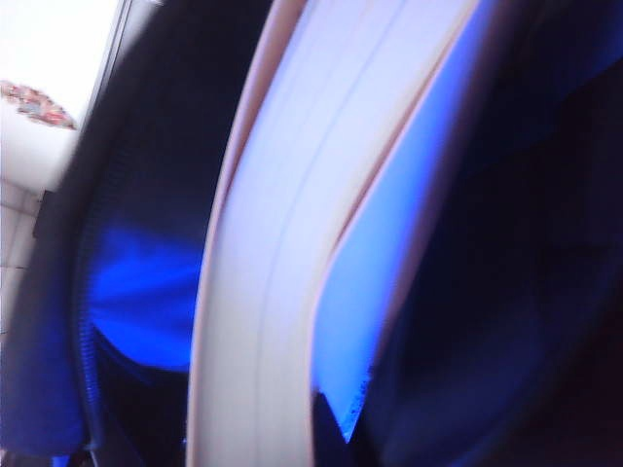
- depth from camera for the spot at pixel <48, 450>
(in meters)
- 0.168 m
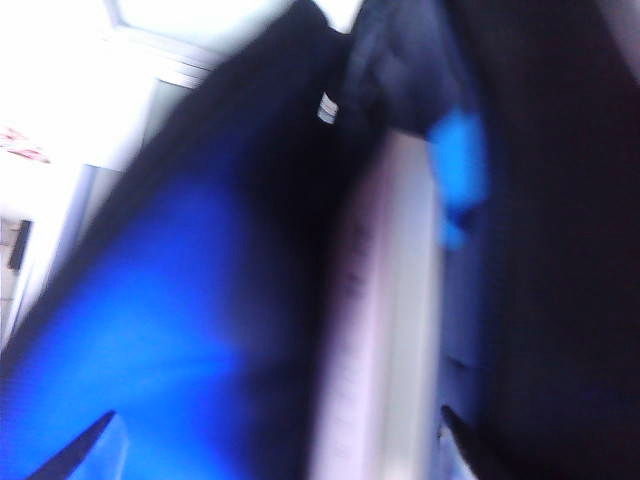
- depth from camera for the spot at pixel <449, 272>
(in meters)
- 0.113 m
